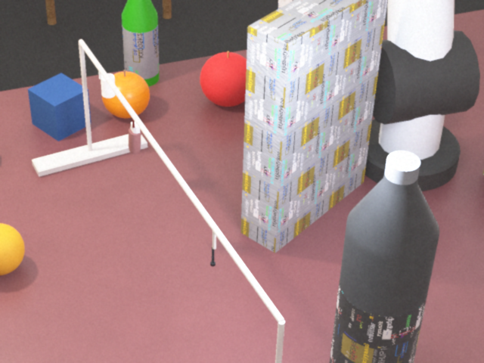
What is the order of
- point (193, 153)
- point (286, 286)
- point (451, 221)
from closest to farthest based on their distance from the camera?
1. point (286, 286)
2. point (451, 221)
3. point (193, 153)

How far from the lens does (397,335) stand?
97.5 cm

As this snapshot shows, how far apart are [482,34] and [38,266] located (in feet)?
2.904

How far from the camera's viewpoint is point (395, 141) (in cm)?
134.4

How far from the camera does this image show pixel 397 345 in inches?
38.80

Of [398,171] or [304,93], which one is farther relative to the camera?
[304,93]

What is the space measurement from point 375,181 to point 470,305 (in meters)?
0.245

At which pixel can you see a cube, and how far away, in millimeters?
(58, 107), 1390 millimeters

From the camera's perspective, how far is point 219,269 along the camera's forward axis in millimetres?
1224

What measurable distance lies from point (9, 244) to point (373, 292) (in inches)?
18.32

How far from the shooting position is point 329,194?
51.09 inches

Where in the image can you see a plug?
(134,139)

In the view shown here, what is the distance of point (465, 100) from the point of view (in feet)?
4.249

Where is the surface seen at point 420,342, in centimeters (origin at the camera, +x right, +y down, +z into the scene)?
(20.5, 18.5, 113.9)

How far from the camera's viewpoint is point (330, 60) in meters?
1.144

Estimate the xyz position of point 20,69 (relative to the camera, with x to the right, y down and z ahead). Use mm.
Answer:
(-681, -345, 3042)

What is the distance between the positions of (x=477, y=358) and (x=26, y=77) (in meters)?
2.160

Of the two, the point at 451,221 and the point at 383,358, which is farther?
the point at 451,221

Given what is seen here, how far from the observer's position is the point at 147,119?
4.819 ft
